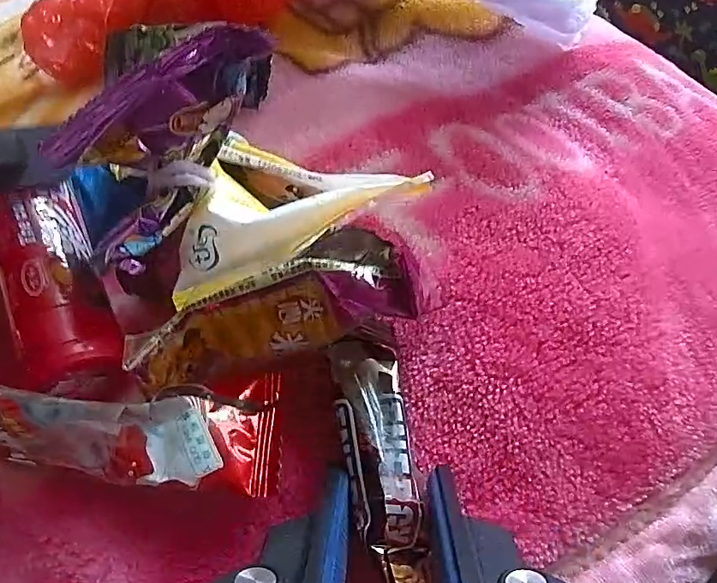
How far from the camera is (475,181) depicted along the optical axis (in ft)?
0.578

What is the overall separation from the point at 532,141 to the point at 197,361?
144 mm

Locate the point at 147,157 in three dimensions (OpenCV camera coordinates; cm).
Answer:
(-5.4, -3.5, 12.5)

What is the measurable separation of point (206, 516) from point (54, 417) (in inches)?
1.76

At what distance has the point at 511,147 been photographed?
0.185 meters

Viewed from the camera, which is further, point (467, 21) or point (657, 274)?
point (467, 21)

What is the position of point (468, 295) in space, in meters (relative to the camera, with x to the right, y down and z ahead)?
(0.032, 0.001, 0.150)

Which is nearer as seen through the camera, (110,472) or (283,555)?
(283,555)

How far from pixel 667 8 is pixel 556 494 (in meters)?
1.051

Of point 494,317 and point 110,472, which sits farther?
point 494,317

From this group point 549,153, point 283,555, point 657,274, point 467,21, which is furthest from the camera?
point 467,21

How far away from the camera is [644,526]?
4.64 inches

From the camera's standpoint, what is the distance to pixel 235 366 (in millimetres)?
129

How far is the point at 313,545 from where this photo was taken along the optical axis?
8.4 cm

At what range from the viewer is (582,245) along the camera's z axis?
15.7 centimetres

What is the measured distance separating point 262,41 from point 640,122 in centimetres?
15.9

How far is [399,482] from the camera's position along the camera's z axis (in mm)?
108

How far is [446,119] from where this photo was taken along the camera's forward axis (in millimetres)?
197

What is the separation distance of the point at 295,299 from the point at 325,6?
0.205 meters

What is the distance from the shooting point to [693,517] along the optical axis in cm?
11.8

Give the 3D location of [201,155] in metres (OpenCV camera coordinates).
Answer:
(-0.041, -0.036, 0.129)

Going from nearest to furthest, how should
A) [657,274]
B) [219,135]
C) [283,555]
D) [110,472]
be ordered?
[283,555]
[110,472]
[219,135]
[657,274]

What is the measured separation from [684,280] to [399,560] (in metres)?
0.126
